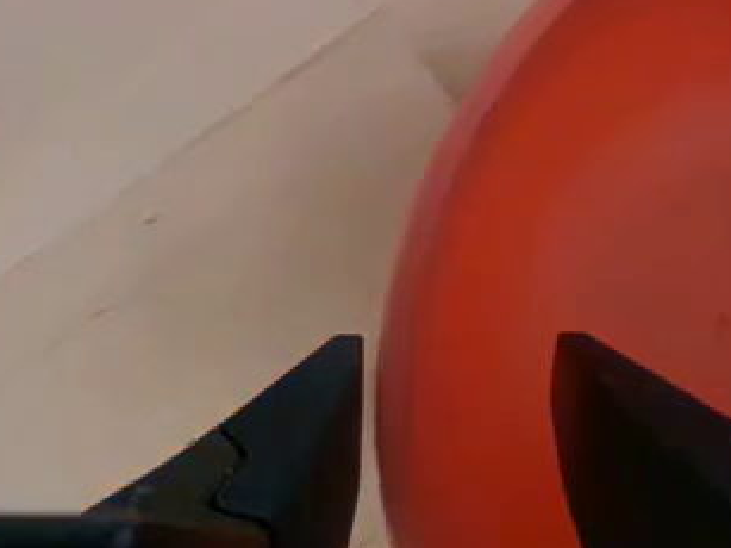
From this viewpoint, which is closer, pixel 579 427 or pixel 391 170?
pixel 579 427

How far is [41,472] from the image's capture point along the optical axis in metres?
0.168

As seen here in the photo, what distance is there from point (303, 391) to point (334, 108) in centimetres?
8.9

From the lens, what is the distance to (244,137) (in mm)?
161

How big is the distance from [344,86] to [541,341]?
0.218 feet

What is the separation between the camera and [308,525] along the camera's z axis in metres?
0.070

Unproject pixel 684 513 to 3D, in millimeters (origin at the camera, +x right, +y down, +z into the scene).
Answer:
(28, 21, 67)

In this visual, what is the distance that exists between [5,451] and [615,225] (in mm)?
134

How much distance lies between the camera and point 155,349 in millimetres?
166

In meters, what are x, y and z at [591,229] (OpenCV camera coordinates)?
(0.041, -0.008, 0.136)

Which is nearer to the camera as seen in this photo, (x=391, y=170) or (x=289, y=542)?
(x=289, y=542)

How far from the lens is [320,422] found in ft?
0.251

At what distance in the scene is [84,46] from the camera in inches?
6.24

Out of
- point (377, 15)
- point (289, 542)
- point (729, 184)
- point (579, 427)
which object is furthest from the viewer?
point (377, 15)

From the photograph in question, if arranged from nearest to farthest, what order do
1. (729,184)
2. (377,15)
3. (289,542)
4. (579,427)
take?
(289,542) < (579,427) < (729,184) < (377,15)

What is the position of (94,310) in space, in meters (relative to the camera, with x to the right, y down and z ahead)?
(-0.057, 0.008, 0.165)

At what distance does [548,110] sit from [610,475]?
6.1 cm

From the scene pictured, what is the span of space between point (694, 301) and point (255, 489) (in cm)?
10.6

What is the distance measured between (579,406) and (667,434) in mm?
20

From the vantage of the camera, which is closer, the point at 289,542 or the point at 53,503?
the point at 289,542

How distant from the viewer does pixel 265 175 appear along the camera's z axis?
0.530 ft

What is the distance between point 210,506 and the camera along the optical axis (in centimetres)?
6.2

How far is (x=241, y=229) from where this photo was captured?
16.3 centimetres
